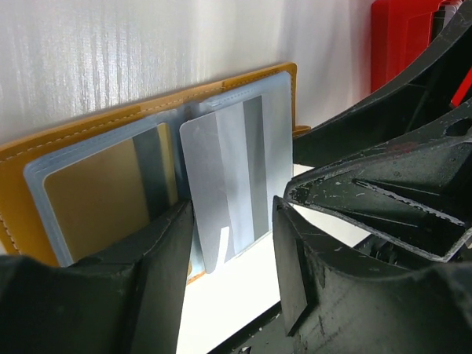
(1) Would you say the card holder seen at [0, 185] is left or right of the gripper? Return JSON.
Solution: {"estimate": "left"}
